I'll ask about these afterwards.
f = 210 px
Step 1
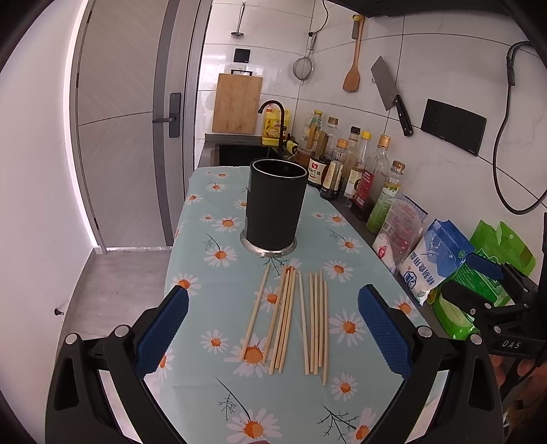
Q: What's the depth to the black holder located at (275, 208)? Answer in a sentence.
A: Its depth is about 0.358 metres.
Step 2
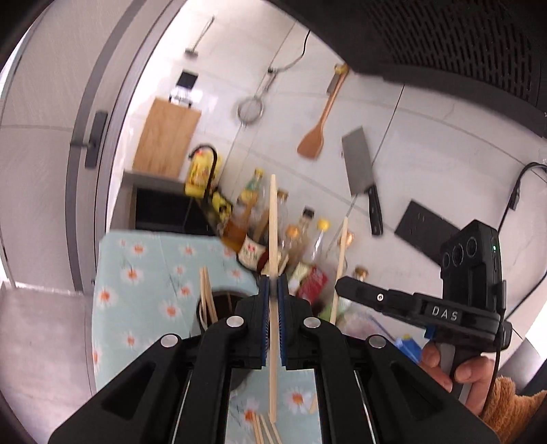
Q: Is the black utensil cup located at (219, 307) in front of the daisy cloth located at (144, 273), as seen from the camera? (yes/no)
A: yes
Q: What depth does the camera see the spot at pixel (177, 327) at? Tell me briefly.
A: Roughly 0.344 metres from the viewpoint.
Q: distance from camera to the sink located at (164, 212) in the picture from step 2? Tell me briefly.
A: Estimated at 0.947 metres.
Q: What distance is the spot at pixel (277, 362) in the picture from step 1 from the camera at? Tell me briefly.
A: Depth: 0.236 metres.
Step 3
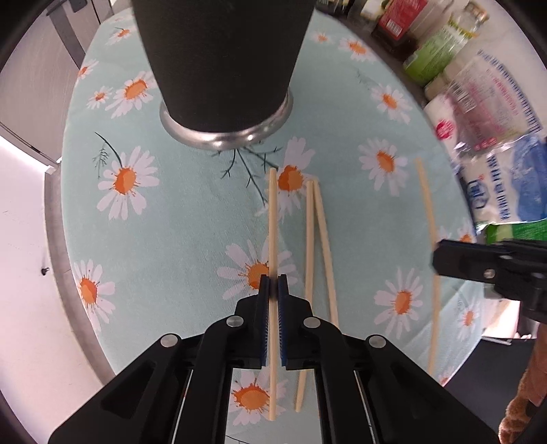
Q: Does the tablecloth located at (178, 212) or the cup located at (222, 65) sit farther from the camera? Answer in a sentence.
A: I'd go with the tablecloth.
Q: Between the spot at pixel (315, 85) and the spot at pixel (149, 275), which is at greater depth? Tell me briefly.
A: Probably the spot at pixel (315, 85).
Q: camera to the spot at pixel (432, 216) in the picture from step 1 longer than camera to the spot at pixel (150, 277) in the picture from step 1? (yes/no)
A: no
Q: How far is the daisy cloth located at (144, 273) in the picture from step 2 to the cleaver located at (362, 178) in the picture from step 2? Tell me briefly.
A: About 0.580 metres.
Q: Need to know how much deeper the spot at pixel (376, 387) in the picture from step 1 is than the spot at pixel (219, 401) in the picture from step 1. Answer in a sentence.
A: That's about 0.028 metres.
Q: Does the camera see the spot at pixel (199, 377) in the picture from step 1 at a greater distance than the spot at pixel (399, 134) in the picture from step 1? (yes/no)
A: no
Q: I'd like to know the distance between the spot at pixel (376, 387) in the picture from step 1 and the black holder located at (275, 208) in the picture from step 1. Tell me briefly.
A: Straight line: 0.327 metres.
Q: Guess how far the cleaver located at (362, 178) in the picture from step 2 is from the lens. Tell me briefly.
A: 0.488 metres.
